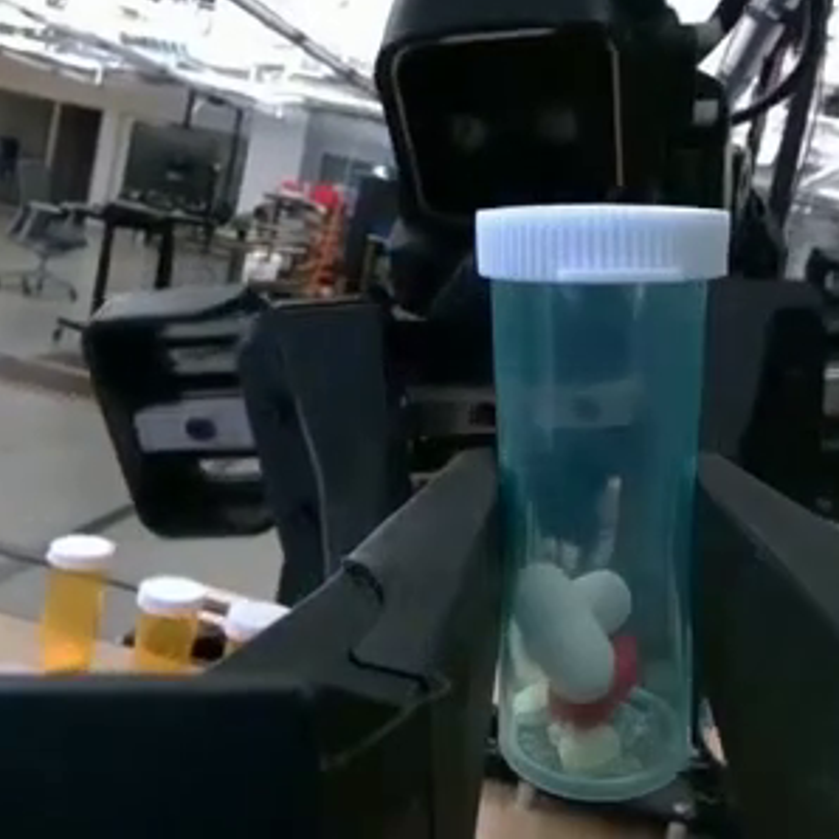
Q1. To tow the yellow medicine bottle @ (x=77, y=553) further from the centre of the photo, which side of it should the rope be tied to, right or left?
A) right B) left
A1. B

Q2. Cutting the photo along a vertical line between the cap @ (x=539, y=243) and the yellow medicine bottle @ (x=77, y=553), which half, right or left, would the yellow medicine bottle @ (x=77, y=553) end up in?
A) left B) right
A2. A

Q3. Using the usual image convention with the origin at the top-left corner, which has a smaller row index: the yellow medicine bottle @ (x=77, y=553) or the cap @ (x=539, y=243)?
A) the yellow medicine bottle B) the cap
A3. B

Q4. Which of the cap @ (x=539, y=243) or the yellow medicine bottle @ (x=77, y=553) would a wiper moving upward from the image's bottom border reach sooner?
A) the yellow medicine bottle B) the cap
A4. A

